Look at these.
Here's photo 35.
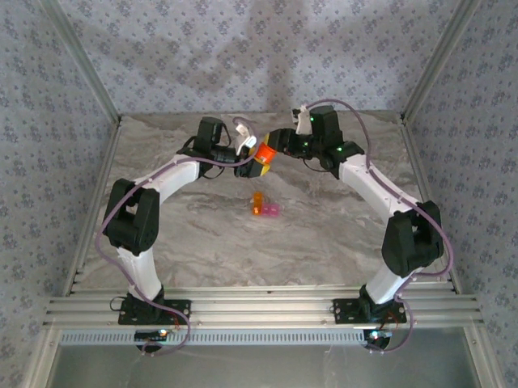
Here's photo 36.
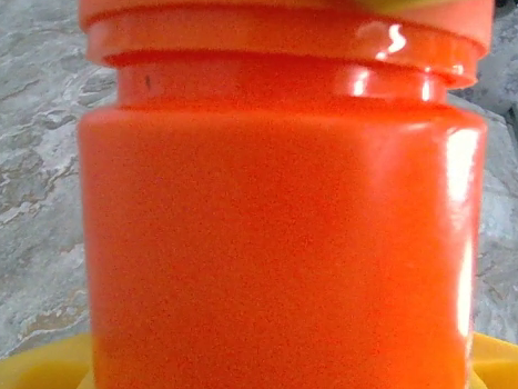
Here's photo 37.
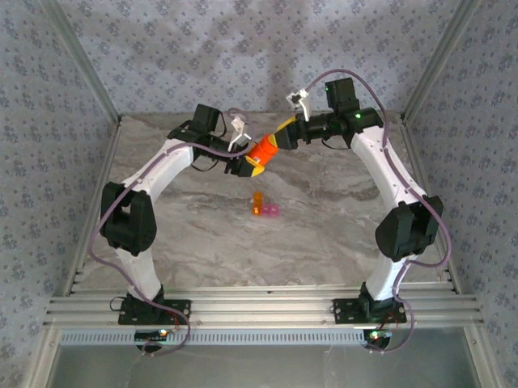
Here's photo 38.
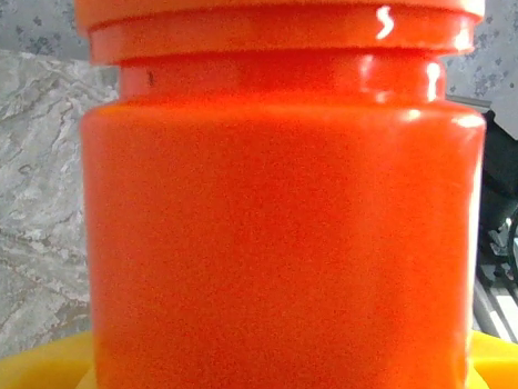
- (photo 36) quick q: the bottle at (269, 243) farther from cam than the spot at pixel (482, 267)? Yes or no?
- no
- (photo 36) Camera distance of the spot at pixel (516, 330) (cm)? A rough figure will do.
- about 37 centimeters
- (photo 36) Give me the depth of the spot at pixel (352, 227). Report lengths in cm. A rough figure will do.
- about 5 centimeters
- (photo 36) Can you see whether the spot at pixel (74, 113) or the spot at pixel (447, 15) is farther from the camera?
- the spot at pixel (74, 113)
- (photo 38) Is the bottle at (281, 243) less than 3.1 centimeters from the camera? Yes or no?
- no
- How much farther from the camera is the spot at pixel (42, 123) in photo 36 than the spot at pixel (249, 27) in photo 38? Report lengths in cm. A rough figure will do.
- 30 centimeters
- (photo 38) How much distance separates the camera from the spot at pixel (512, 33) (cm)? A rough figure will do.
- about 70 centimeters
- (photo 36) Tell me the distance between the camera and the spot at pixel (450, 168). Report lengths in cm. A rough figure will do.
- about 5 centimeters
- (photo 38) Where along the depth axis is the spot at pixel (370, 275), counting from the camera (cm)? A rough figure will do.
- about 5 centimeters
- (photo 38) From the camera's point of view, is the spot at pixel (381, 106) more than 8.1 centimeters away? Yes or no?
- no
